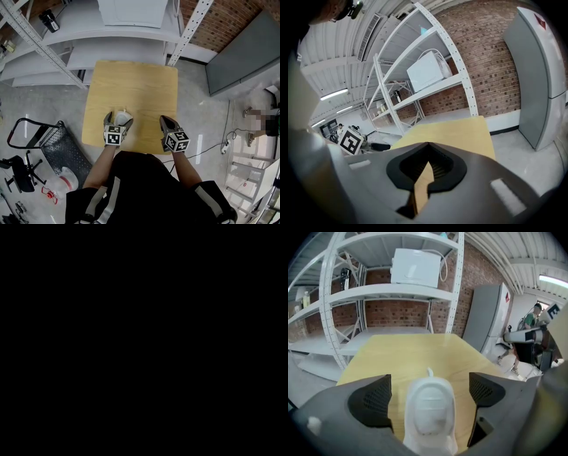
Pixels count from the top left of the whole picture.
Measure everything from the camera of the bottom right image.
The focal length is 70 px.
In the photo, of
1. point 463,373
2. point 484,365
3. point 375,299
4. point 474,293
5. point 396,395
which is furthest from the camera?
point 474,293

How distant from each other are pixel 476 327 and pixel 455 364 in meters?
1.17

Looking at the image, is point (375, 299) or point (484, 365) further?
point (375, 299)

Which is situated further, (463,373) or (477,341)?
(477,341)

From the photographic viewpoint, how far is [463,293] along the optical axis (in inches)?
39.26

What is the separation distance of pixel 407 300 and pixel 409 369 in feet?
3.13

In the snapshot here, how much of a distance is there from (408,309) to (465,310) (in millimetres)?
1055

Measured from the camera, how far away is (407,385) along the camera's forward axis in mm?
177

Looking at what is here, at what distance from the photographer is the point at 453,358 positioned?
28.7 centimetres

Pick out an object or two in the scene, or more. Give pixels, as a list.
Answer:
- soap dish (430, 409)

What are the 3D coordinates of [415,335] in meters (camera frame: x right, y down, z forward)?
(-0.080, -0.058, 0.455)

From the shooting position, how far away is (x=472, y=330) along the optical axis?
1147 mm

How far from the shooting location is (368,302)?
695mm

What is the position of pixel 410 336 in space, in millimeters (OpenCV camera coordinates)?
(-108, -46, 429)

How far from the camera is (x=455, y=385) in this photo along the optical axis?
18.5 cm

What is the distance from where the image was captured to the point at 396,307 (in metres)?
0.86

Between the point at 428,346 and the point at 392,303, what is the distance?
876 mm

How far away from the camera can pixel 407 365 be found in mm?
239
